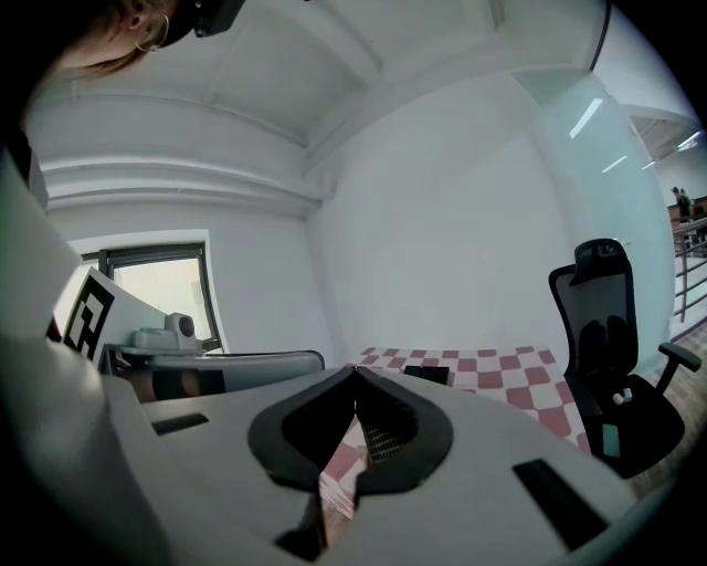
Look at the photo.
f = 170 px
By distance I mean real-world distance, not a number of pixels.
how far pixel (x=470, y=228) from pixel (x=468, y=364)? 87.3 centimetres.
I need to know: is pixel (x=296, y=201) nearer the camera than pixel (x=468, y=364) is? Nope.
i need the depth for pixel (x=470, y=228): 94.9 centimetres.
